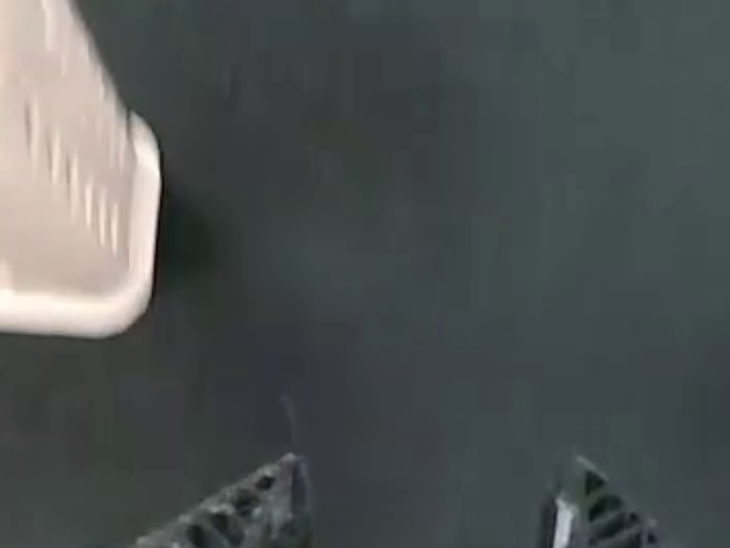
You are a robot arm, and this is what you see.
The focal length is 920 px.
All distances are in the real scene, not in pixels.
The estimated distance from the point at (224, 56) to the point at (33, 468) is 155 mm.
The estimated distance from the point at (322, 380) to the point at (587, 99) is 136 mm.
The estimated distance from the point at (409, 142) to the point at (376, 251) is 40 mm.
The camera depth at the point at (224, 56) is 333 mm.
The point at (409, 142) is at a depth of 327 mm.
From where the picture was taken, the point at (587, 99) is about 330 mm away.
The estimated depth of the point at (216, 522) from the camera is 112 mm.
The distance from the camera to the point at (33, 468) is 306 mm.
